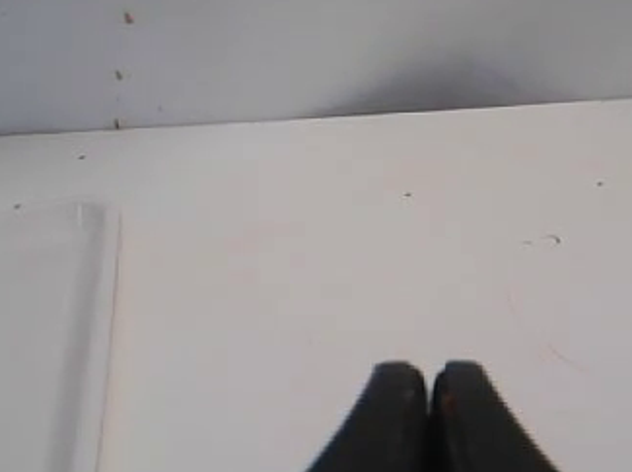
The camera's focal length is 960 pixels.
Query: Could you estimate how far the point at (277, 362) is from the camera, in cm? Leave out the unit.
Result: 32.8
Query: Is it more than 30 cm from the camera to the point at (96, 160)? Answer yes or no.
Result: yes
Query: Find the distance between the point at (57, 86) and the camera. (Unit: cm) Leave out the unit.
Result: 55.2
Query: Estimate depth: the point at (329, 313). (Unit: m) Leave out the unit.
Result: 0.347
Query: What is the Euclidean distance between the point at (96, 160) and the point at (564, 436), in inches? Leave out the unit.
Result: 12.9
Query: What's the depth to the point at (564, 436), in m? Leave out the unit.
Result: 0.268
